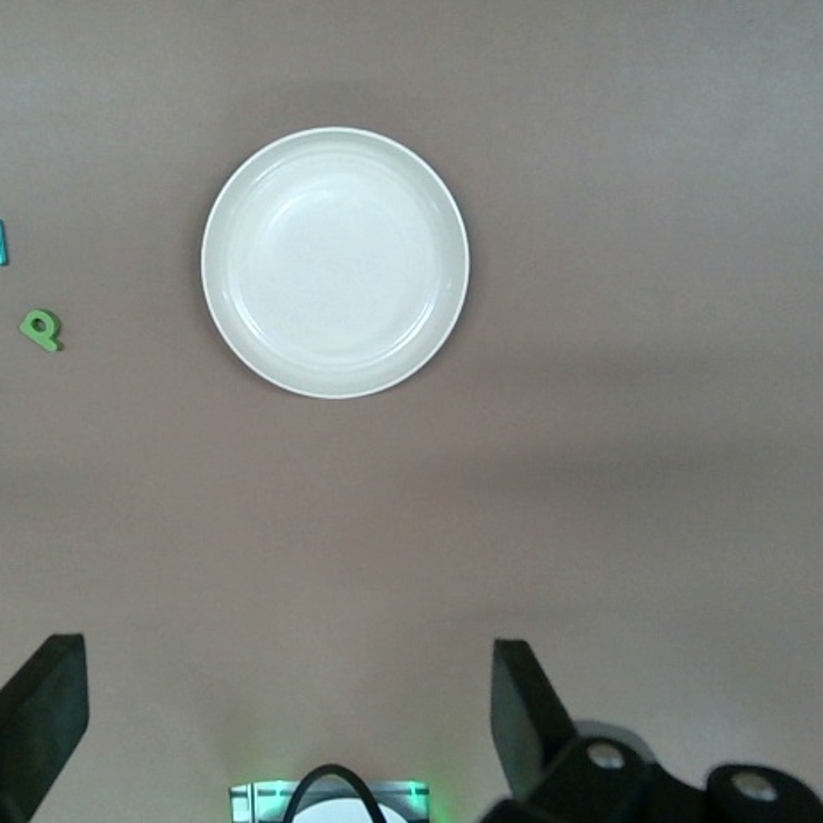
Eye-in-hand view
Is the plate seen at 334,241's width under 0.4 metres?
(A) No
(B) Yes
B
